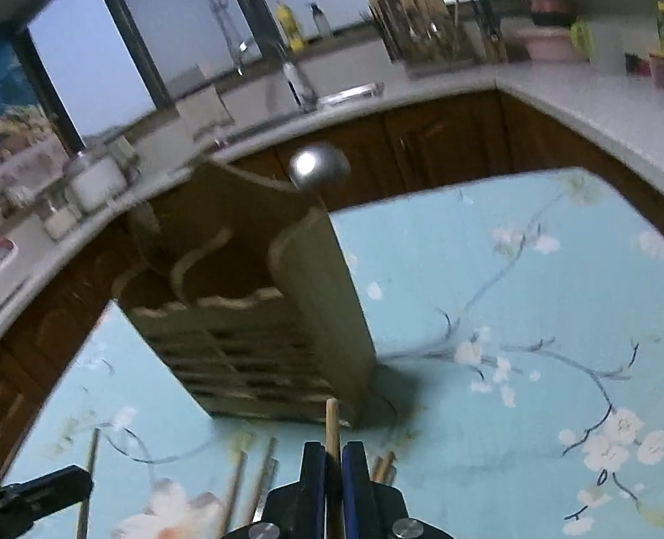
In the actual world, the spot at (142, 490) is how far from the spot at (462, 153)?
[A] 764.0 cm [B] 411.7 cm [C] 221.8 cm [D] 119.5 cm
[D] 119.5 cm
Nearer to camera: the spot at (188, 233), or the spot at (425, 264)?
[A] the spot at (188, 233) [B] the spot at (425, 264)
[A] the spot at (188, 233)
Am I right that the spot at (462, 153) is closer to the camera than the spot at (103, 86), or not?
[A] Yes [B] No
[A] Yes
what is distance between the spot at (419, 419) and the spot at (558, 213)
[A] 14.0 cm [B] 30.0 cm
[B] 30.0 cm
